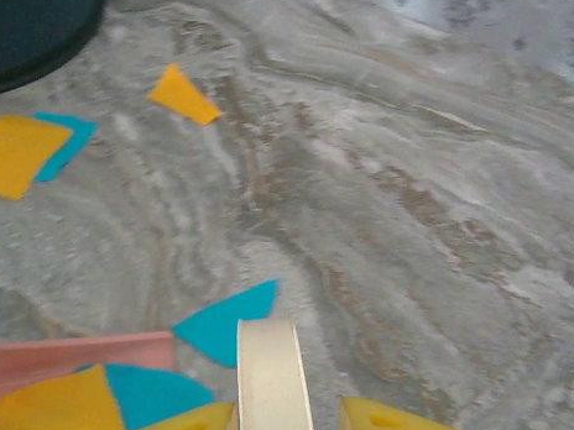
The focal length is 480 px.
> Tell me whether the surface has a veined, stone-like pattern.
Yes, the surface has a veined, stone-like pattern.
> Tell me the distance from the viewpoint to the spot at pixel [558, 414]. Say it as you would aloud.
Twenty-eight centimetres.
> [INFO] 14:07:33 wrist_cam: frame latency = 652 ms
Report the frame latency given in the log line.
The logged frame latency is 652 ms.
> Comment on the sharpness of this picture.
Slightly soft and grainy.
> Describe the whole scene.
Orange-yellow and teal scraps lie on a grey and brown marbled surface, with some of them in or over a pink object at the lower left. A dark rounded object sits in the upper left corner. A pale strip and yellow gripper parts show along the bottom edge.
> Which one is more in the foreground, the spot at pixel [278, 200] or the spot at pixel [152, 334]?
The spot at pixel [152, 334].
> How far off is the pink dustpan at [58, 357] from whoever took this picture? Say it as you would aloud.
Twenty-six centimetres.
